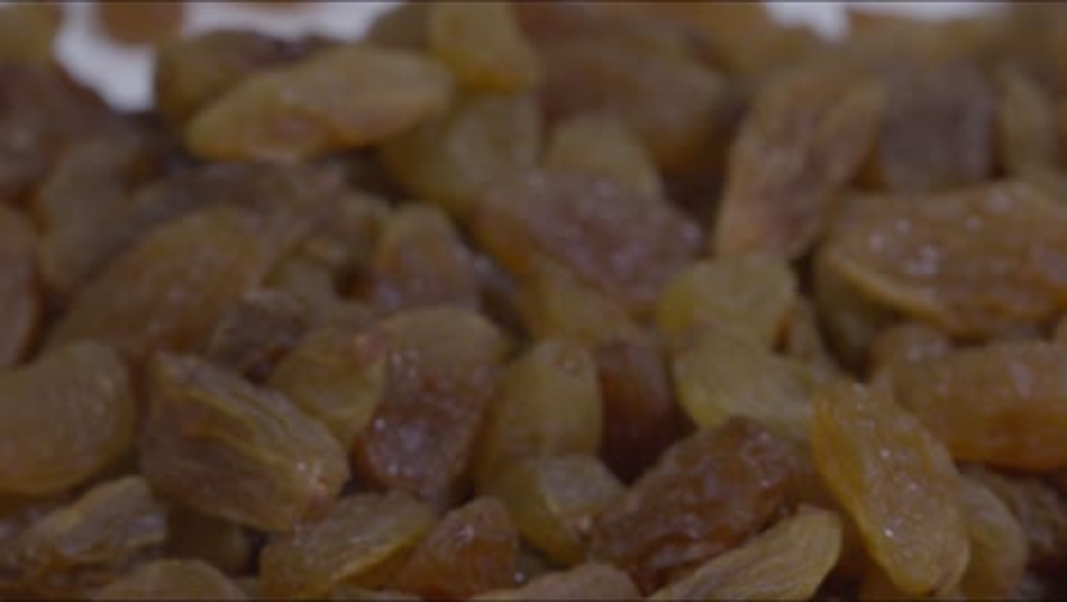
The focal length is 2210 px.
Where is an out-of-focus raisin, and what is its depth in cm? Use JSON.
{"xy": [320, 106], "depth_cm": 12.2}
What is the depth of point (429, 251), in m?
0.12
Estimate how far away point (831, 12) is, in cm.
15.3
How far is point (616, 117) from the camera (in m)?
0.13
